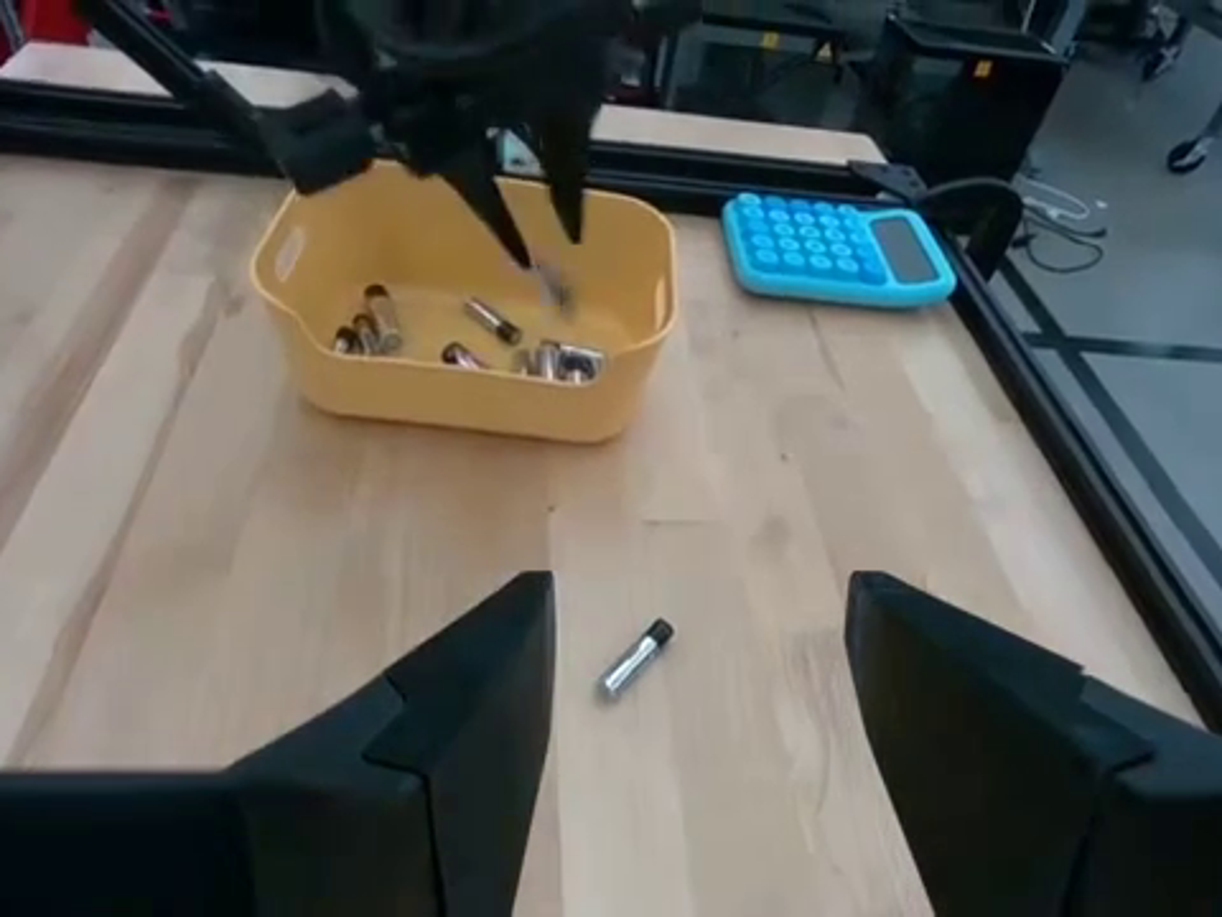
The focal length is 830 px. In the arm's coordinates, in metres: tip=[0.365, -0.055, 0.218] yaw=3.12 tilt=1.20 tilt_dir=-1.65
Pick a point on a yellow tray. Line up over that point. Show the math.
Yellow tray: at (464, 378)
Where the gripper would land: below the image
Error right in the image: about -0.068 m
Error up in the image: about 0.261 m
Image right, in the arm's axes = (cos(yaw), sin(yaw)) = (cos(3.12), sin(3.12)) = (-1.000, 0.022)
Image up, in the arm's axes = (-sin(yaw), cos(yaw)) = (-0.022, -1.000)
Move = error right * image right + error up * image up = -0.068 * (-1.000, 0.022) + 0.261 * (-0.022, -1.000) = (0.062, -0.262) m
New position = tip + move = (0.365, -0.055) + (0.062, -0.262) = (0.427, -0.317) m
Length of the move = sqrt(0.062^2 + (-0.262)^2) = 0.269 m
Lined up before moving (within 0.02 m)? 0.269 >= 0.02, so no
